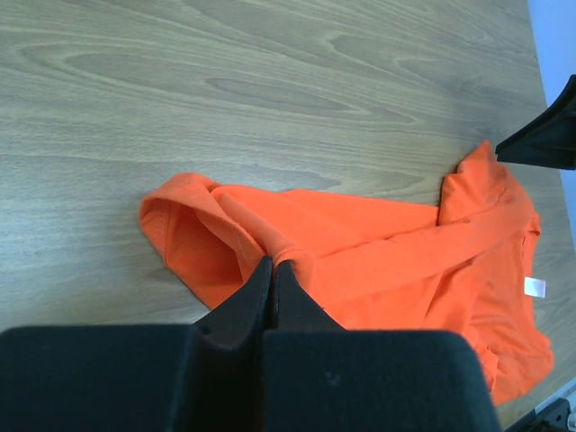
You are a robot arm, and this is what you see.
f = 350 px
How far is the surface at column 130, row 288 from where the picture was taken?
228 mm.
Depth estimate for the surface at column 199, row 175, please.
254 mm.
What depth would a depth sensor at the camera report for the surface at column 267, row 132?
305 mm.
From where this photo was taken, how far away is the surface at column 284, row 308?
89 mm.
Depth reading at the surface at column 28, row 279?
199 mm.
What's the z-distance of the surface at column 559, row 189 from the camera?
653 mm.
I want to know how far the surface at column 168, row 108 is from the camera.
259 mm.
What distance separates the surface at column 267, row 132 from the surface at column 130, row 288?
166 mm.
